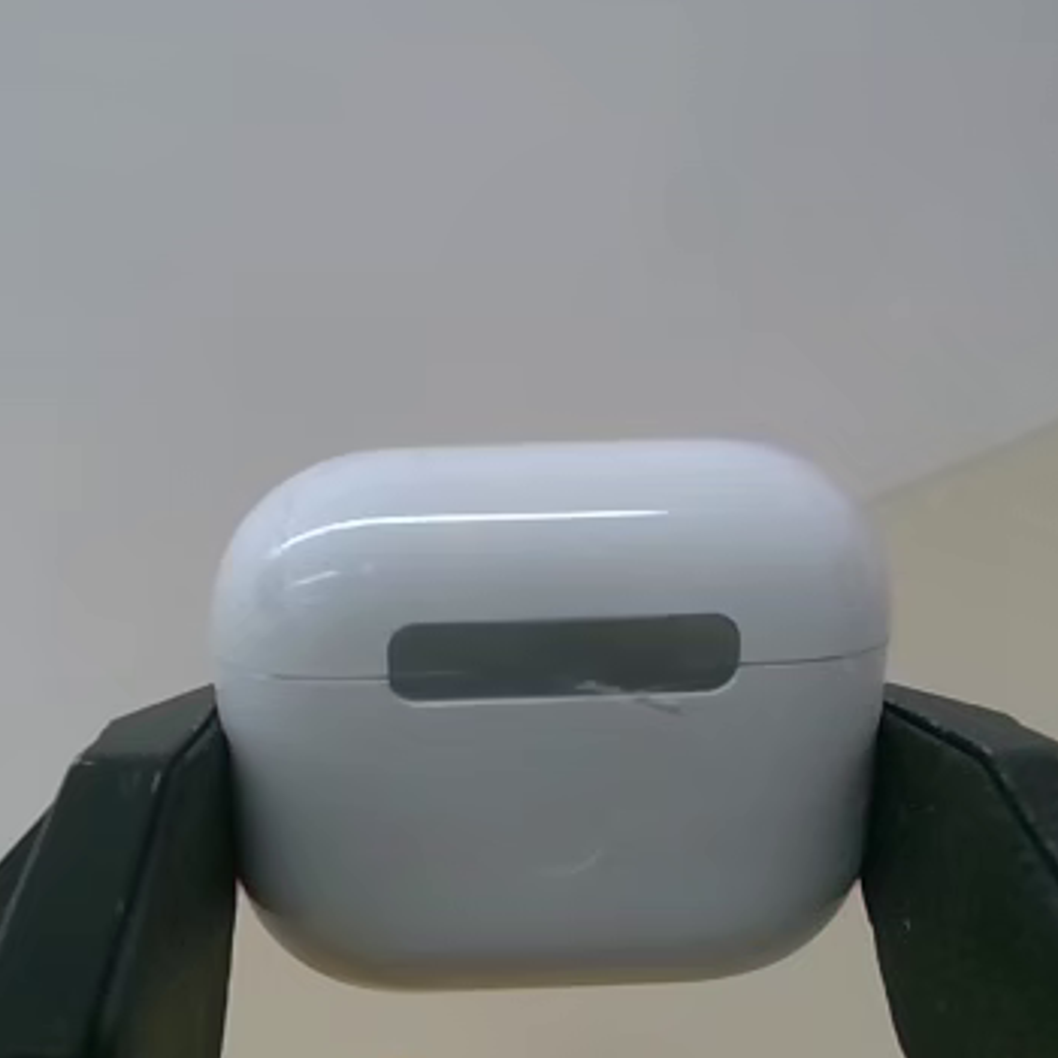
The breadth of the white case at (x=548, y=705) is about 1.9 inches.
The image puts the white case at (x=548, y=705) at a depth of 3.3 inches.
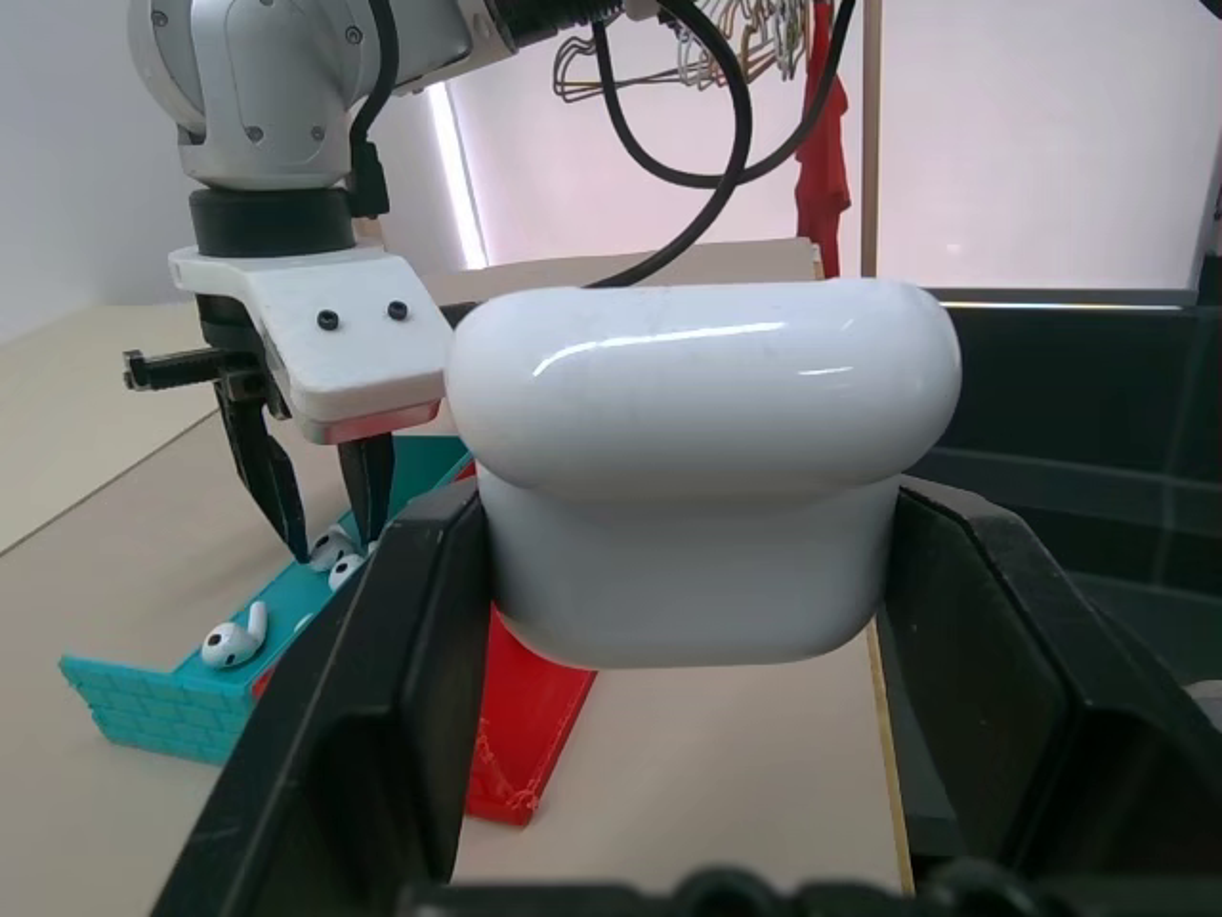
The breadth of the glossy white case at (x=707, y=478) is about 1.8 inches.
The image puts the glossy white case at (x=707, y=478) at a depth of 3.0 inches.
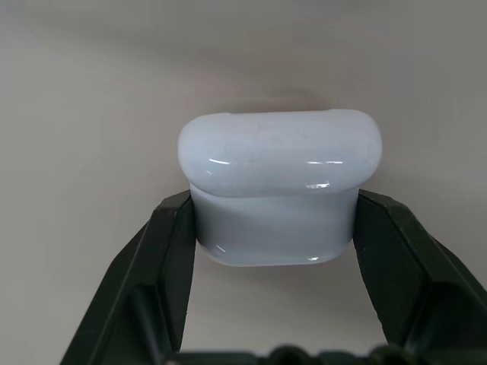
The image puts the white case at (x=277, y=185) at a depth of 3.0 inches.
